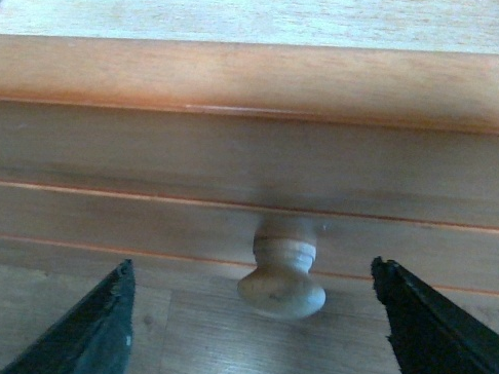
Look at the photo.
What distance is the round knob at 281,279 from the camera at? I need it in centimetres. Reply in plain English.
The camera is separated from the round knob at 281,279 by 10.9cm.

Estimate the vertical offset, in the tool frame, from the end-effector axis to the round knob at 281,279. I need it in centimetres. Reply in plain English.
The end-effector-frame vertical offset from the gripper line to the round knob at 281,279 comes out to 0.8cm down.

